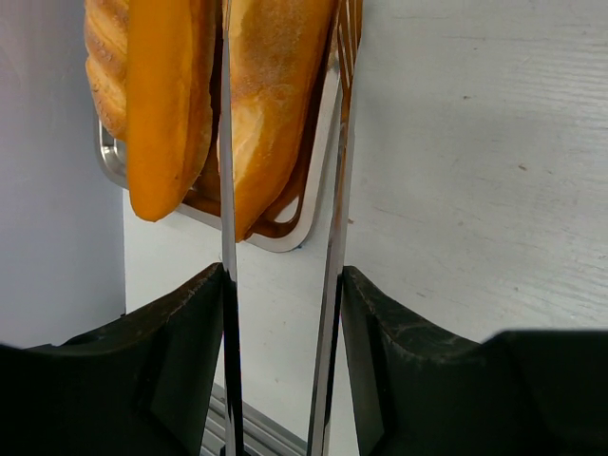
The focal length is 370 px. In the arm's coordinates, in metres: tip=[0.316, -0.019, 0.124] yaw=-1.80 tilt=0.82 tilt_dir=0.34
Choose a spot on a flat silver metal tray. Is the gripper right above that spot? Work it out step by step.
Flat silver metal tray: at (290, 240)
Where the gripper would land: (377, 223)
Error right in the image ~ -0.066 m
Error up in the image ~ -0.020 m
Image right, in the arm's axes = (cos(yaw), sin(yaw)) = (cos(-1.80), sin(-1.80)) = (-0.227, -0.974)
Image up, in the arm's axes = (-sin(yaw), cos(yaw)) = (0.974, -0.227)
Move = error right * image right + error up * image up = -0.066 * (-0.227, -0.974) + (-0.020) * (0.974, -0.227) = (-0.004, 0.069) m
Target = tip + move = (0.316, -0.019) + (-0.004, 0.069) = (0.312, 0.050) m
Length of the move = sqrt((-0.004)**2 + 0.069**2) = 0.069 m
Lined up (within 0.02 m)? 0.069 >= 0.02, so no
